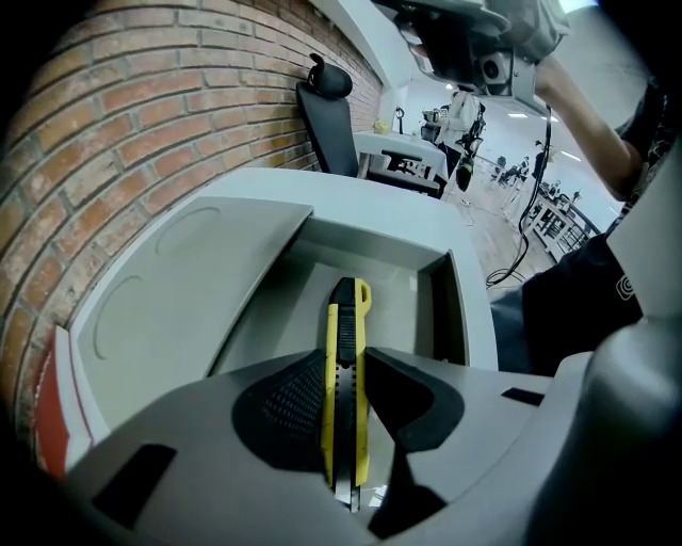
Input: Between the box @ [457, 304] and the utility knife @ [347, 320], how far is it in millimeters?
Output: Approximately 83 millimetres
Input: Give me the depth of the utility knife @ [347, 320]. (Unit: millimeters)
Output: Approximately 110 millimetres
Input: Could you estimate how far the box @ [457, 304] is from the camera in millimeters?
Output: Approximately 104 millimetres
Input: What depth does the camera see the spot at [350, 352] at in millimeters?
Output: Approximately 100 millimetres
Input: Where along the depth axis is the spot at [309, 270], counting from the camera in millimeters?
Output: Approximately 154 millimetres
